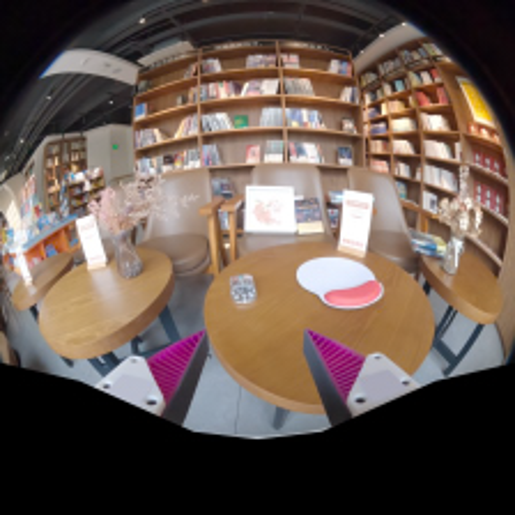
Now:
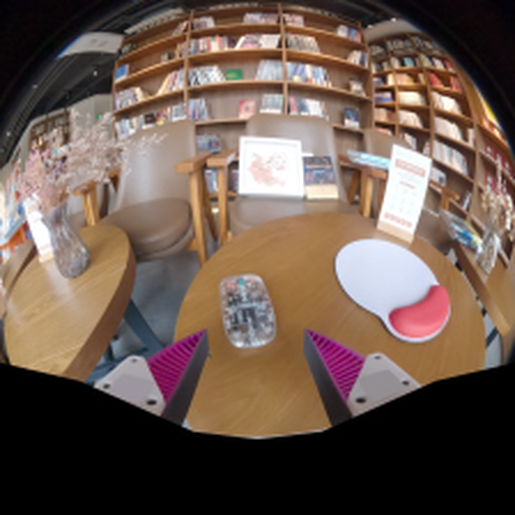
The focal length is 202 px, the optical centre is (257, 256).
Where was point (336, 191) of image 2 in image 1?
[321, 226]
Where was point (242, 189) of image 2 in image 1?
[248, 228]
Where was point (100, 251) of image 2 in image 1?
[148, 264]
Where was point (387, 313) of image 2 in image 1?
[323, 293]
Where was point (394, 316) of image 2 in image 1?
[328, 294]
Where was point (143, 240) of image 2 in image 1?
[174, 262]
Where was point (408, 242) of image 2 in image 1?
[360, 257]
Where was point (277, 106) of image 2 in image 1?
[278, 152]
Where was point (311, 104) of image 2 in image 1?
[308, 147]
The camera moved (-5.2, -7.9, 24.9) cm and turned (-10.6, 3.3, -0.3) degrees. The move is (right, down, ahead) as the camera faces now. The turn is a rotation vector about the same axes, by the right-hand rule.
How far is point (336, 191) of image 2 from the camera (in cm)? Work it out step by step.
Match in image 1: (321, 226)
Lens distortion: too large to triangulate
Depth ≈ 84.9 cm
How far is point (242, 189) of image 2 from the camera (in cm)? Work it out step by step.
Match in image 1: (248, 228)
Lens distortion: small
Corrected for the turn = (248, 228) rotated by (10.6, -3.3, 0.3) degrees = (236, 188)
Parallax in x = 236 − 242 = -6 px, too small to triangulate
Depth ≈ 84.0 cm
